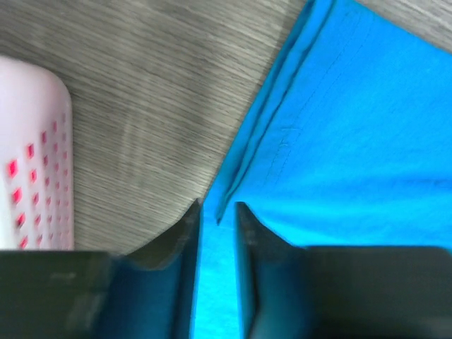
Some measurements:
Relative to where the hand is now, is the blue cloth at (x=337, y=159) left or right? right
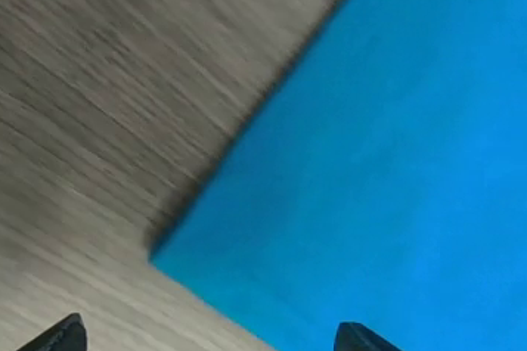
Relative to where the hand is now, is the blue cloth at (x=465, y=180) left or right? right
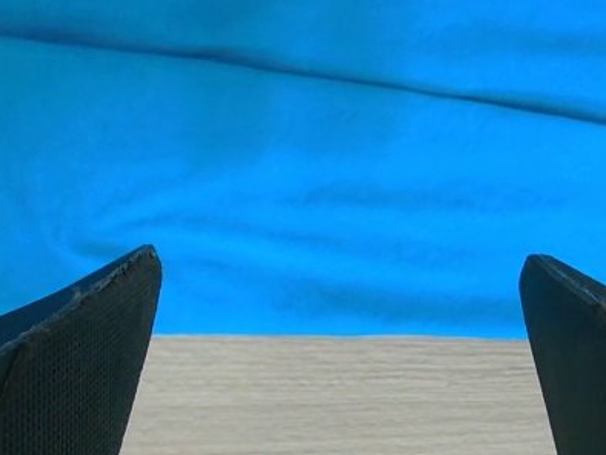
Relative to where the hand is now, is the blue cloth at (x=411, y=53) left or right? right
